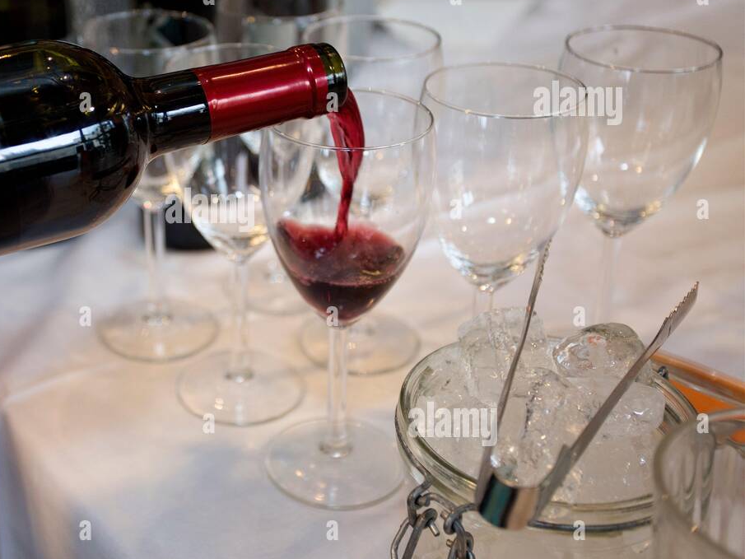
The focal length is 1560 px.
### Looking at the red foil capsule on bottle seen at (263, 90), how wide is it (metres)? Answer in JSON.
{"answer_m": 0.027}

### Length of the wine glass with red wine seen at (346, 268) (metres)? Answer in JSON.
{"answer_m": 0.182}

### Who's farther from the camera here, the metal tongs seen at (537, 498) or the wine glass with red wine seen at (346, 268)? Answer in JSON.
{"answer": "wine glass with red wine"}

